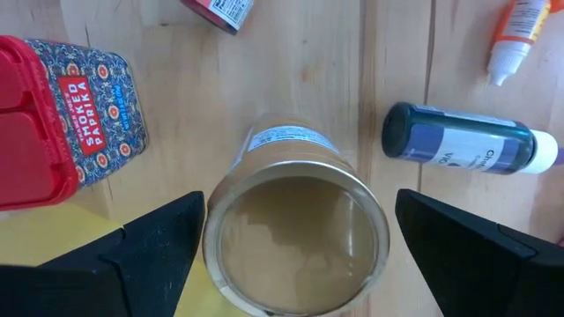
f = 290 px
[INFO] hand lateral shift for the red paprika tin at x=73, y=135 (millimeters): left by 99
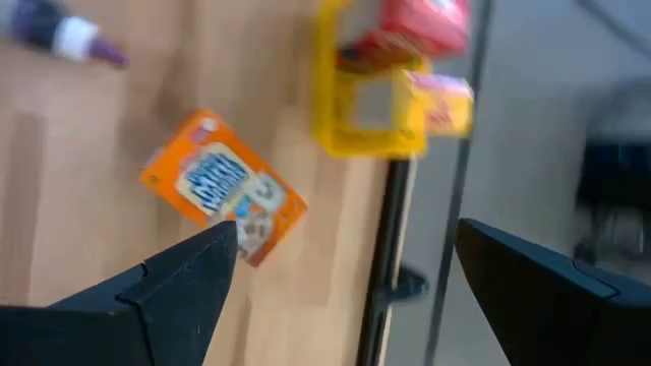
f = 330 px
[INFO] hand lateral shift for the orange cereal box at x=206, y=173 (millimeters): left by 101
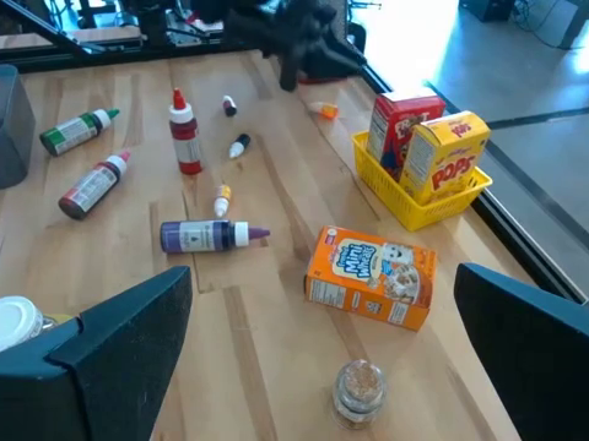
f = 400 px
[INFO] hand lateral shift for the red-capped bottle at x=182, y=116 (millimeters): left by 150
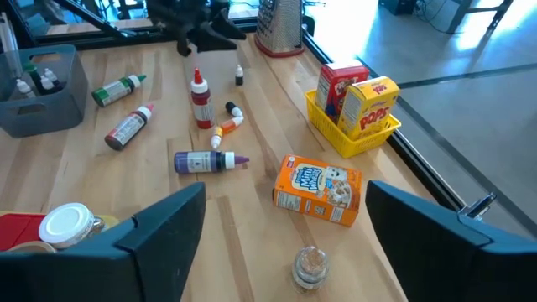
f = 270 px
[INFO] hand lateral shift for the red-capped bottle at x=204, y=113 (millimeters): left by 127
